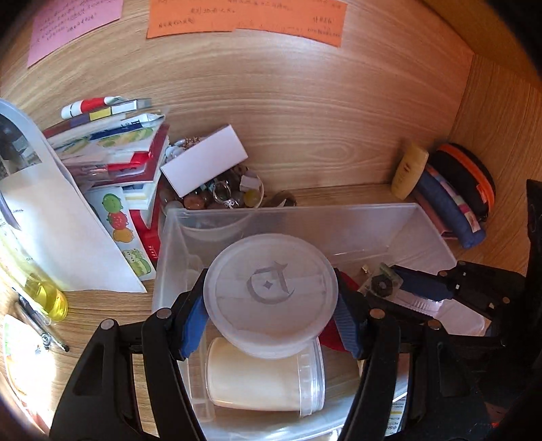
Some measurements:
Give me the depth of the spot at pixel column 115, row 295. Reply in plain English.
That's 0.162 meters.
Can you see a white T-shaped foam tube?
No.
How far does the camera sit from the spot at pixel column 203, row 198? Reply in plain English.
The spot at pixel column 203, row 198 sits about 0.182 meters away.
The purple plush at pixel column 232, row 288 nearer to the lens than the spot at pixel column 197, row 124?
I don't see the purple plush anywhere in the frame.
How much distance lies between the spot at pixel column 287, row 241 and the cream jar at pixel column 257, row 376, point to point? Reply in plain English.
Looks like 0.078 meters.
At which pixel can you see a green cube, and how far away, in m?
I don't see the green cube anywhere in the frame.
Depth estimate for the white box at pixel column 204, row 164, please. Reply in plain English.
It's about 0.166 meters away.
How much distance separates the camera from the round frosted container? Reply in plain English.
The depth is 0.089 meters.
